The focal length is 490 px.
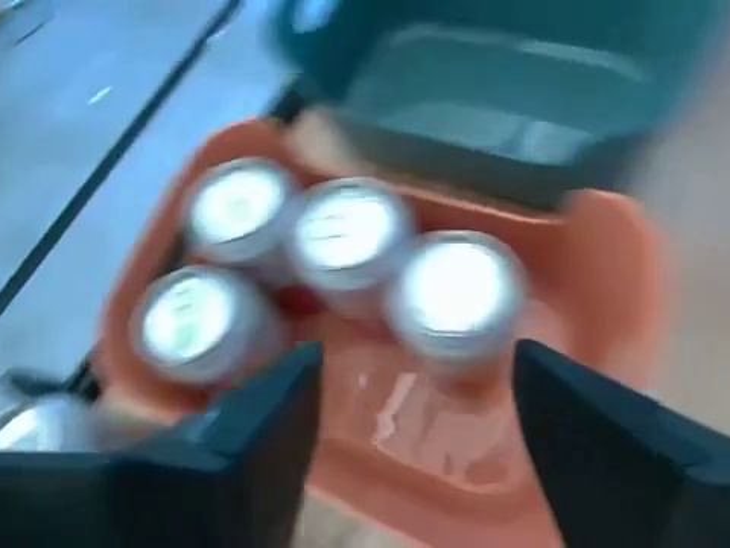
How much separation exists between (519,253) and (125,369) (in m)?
0.250

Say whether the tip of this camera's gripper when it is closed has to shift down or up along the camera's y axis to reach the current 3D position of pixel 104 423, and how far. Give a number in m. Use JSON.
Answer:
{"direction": "down", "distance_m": 0.068}

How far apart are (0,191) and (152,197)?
694 millimetres

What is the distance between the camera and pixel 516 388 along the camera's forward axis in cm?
10.2

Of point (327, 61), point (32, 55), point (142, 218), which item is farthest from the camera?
point (32, 55)

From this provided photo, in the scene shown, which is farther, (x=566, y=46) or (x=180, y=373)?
(x=566, y=46)

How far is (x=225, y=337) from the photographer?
0.260 m

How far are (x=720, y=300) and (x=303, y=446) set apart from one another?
32.9 cm

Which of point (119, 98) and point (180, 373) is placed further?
point (119, 98)

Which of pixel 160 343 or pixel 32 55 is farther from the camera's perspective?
pixel 32 55

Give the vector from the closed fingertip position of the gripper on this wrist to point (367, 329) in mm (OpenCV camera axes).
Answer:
(-7, 20, 251)

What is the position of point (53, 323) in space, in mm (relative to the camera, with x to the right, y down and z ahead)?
(-978, 155, 1518)

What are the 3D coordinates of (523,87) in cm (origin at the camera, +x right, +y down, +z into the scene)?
(13.2, -15.6, 41.3)

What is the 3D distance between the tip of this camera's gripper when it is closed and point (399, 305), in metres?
0.127

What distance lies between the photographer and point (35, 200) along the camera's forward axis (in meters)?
1.766

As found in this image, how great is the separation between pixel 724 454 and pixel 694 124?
0.394m

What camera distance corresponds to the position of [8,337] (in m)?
1.537

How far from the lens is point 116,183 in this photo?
1.712 m

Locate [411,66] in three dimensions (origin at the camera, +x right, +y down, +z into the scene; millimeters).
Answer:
(42, -189, 449)

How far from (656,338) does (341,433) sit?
20.7 centimetres

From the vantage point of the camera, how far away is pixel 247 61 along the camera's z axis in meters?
1.831

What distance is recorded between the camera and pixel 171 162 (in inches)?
66.91

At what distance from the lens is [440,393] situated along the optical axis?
1.094ft

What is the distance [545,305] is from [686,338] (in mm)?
87

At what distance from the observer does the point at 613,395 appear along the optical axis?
0.254ft

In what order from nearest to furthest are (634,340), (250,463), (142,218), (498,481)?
1. (250,463)
2. (634,340)
3. (498,481)
4. (142,218)

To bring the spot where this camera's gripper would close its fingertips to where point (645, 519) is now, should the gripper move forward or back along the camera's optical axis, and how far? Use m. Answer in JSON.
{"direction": "back", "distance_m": 0.047}
